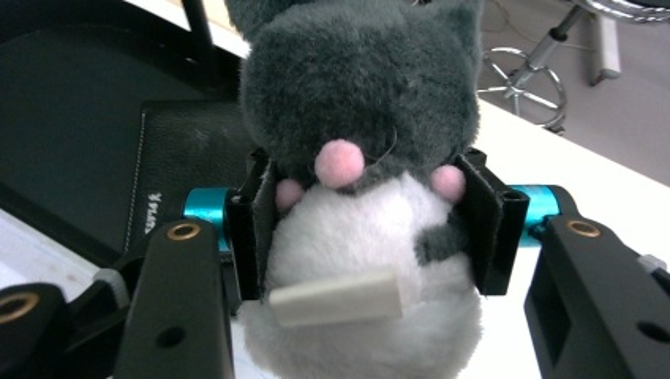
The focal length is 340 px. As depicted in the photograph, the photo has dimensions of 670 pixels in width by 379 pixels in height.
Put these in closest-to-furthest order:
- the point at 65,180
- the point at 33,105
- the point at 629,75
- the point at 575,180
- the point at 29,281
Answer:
the point at 29,281 → the point at 65,180 → the point at 33,105 → the point at 575,180 → the point at 629,75

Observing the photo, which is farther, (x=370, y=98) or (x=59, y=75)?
(x=59, y=75)

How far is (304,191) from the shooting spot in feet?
0.33

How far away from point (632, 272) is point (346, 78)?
0.07 m

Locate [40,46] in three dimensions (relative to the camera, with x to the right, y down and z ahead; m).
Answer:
(-0.213, -0.104, 0.248)

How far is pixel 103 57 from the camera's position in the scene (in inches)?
9.85

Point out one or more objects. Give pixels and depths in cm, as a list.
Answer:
- wallet (185, 169): 20.7 cm
- tray (71, 119): 22.6 cm
- grey-and-white plush mouse (364, 158): 9.2 cm

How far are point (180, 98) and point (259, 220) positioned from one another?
0.19m

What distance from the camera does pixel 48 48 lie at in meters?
0.25

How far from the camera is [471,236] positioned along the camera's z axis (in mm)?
93

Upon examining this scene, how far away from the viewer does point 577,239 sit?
0.07 m

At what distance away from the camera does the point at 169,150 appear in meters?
0.21

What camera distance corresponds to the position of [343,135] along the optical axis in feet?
0.30

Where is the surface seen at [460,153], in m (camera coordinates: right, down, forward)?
(0.038, -0.011, 0.103)

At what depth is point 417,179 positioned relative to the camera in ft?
0.31

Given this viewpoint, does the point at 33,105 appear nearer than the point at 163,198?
No

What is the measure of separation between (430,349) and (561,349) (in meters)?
0.03

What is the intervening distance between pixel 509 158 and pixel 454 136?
0.22 metres
